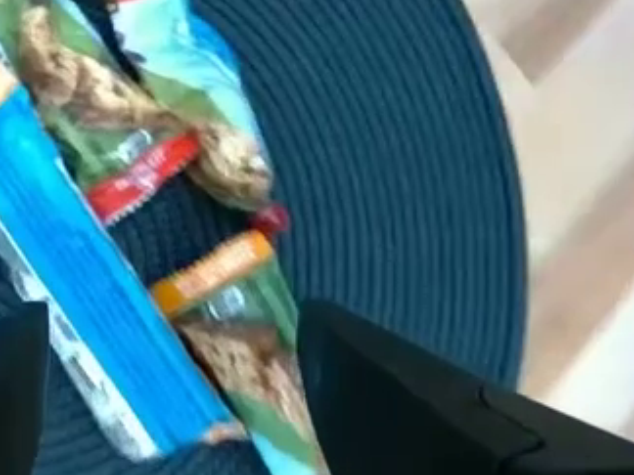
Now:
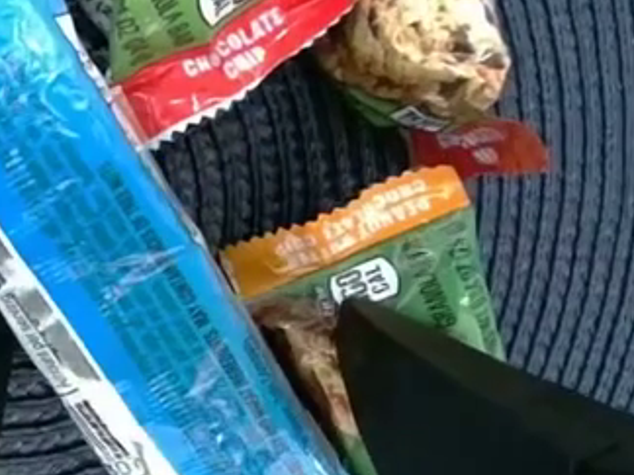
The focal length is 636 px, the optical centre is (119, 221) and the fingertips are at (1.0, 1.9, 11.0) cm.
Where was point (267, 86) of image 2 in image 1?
[163, 191]
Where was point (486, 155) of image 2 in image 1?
[275, 221]
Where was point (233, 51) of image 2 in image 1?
[140, 176]
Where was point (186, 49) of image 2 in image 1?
[115, 176]
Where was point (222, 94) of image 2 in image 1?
[137, 198]
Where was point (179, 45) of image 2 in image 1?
[111, 175]
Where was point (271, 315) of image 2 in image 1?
[178, 323]
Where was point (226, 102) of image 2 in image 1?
[139, 203]
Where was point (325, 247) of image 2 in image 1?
[203, 282]
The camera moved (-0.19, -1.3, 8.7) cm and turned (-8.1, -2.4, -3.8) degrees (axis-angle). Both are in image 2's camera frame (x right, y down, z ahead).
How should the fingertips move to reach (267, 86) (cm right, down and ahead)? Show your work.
Match in image 1: (163, 191)
Lens distortion: small
Without the rotation = (163, 191) rotated by (8.1, 2.4, 3.8) degrees = (196, 103)
Parallax in x = 196 - 267 = -71 px
Pixels from centre = 196 - 119 = 77 px
Depth = (focal length · move right - pixels from centre · move ahead) / parallax = (636 · (-0.19) - 77 · 8.7) / (-71) = (-120.84 - 669.9) / (-71) = -790.74 / (-71) = 11.1 cm
Right of the camera = (x - centre x) · depth / focal length = (267 - 119) · 11.1 / 636 = 2.6 cm
Down from the camera = (y - centre y) · depth / focal length = (86 - 221) · 11.1 / 636 = -2.4 cm
From the fingertips = (right, down, depth) - fingertips = (2.6, -2.4, 11.1) - (1.0, 1.9, 11.0) = (1.6, -4.3, 0.1) cm
Would closing now pinch that exact spot? no
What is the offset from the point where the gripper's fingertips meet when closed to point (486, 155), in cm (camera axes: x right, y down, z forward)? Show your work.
Match in image 1: (275, 221)
Lens distortion: small
Without the rotation = (275, 221) rotated by (8.1, 2.4, 3.8) degrees = (308, 142)
Parallax in x = 308 - 486 = -178 px
Pixels from centre = 308 - 119 = 189 px
Depth = (focal length · move right - pixels from centre · move ahead) / parallax = (636 · (-0.19) - 189 · 8.7) / (-178) = (-120.84 - 1644.3) / (-178) = -1765.14 / (-178) = 9.9 cm
Right of the camera = (x - centre x) · depth / focal length = (486 - 119) · 9.9 / 636 = 5.7 cm
Down from the camera = (y - centre y) · depth / focal length = (155 - 221) · 9.9 / 636 = -1.0 cm
From the fingertips = (right, down, depth) - fingertips = (5.7, -1.0, 9.9) - (1.0, 1.9, 11.0) = (4.7, -2.9, -1.1) cm
Would closing now pinch that exact spot? no
